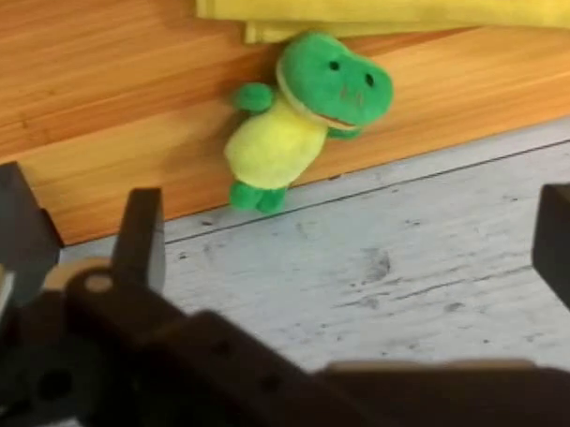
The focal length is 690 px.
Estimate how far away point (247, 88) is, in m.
0.243
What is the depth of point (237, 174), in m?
0.252
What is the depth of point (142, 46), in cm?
24.0
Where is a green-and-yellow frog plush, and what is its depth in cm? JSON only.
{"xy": [329, 99], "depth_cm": 23.1}
